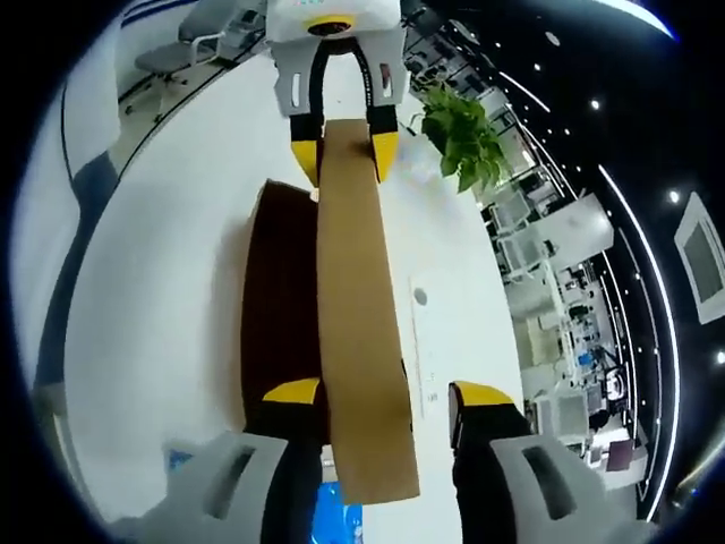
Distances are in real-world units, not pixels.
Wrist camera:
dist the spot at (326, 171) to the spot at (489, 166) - 23.5 in
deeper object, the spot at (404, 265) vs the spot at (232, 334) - the spot at (404, 265)
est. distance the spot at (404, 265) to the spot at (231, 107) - 20.7 in
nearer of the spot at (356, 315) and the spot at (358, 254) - the spot at (356, 315)
